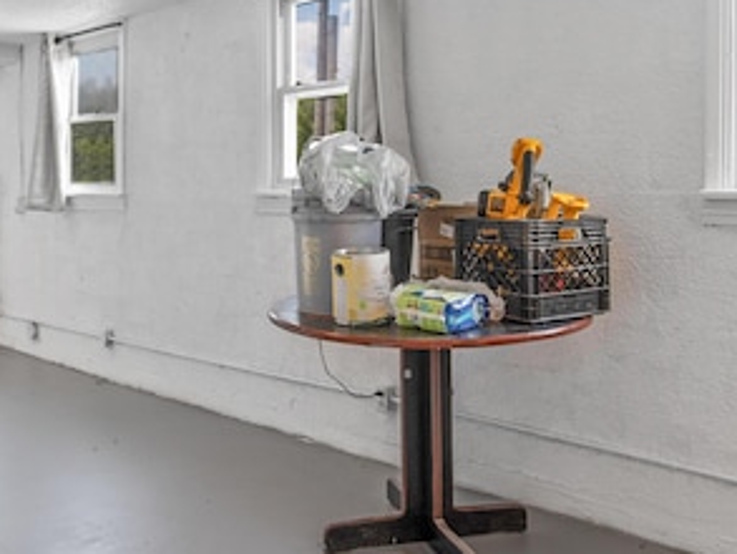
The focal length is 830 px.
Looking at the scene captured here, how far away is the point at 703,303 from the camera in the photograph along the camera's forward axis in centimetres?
304

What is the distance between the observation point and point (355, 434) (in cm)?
403

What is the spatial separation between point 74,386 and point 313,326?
3.05m

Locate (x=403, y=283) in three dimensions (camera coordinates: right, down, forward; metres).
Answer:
(0.11, 0.02, 2.98)

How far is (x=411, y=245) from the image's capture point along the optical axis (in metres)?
3.26

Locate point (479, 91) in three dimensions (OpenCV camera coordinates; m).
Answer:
(0.45, -0.78, 3.51)

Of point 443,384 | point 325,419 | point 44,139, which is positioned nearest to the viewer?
point 443,384

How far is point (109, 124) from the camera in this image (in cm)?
536

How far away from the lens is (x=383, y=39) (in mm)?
3597

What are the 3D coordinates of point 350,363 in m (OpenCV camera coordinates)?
(-0.10, 0.41, 4.03)

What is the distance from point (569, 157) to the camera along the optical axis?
3292 mm

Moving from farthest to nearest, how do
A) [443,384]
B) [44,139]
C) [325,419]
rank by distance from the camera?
1. [44,139]
2. [325,419]
3. [443,384]

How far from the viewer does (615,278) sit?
322 cm

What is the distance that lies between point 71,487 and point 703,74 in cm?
286

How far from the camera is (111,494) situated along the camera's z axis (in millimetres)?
3318

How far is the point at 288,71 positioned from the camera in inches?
169

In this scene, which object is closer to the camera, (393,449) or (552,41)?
(552,41)

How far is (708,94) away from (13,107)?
5.03m

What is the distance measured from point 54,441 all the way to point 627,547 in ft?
8.40

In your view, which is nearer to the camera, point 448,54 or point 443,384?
point 443,384

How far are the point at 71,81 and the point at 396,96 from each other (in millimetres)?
3081

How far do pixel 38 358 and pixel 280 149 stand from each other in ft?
9.26

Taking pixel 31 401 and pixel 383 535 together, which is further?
pixel 31 401
